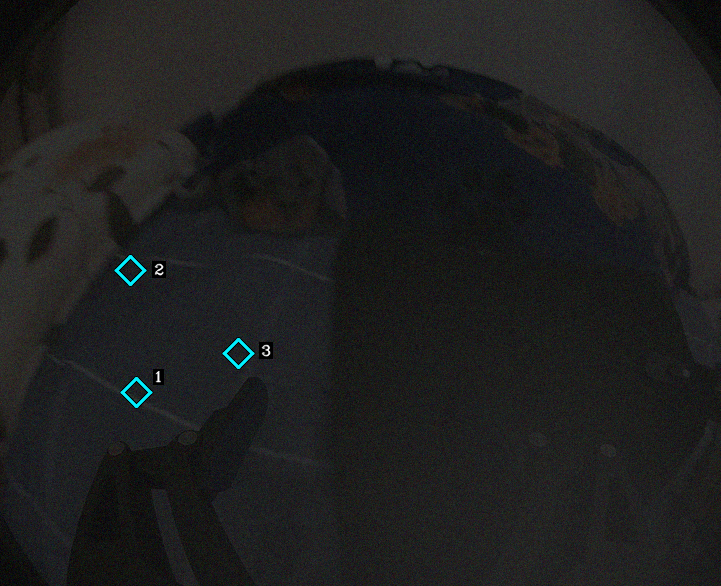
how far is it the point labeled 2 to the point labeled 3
Just about 0.155 metres.

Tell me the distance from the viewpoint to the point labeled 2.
Approximately 0.185 metres.

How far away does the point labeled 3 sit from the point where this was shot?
0.150 metres, roughly.

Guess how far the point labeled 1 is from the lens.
The camera is 0.119 metres from the point labeled 1.

